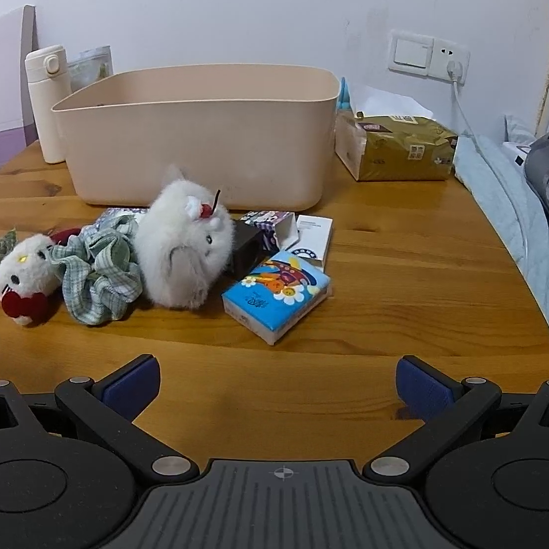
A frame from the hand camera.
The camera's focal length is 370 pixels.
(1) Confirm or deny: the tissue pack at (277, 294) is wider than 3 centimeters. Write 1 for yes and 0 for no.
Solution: 1
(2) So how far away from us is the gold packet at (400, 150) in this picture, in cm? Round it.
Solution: 40 centimeters, roughly.
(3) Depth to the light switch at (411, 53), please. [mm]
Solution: About 620 millimeters.
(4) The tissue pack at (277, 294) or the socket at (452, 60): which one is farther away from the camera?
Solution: That's the socket.
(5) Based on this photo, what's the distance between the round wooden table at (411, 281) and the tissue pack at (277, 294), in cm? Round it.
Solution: That's roughly 12 centimeters.
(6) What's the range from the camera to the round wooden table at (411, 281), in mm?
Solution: 297 millimeters, roughly.
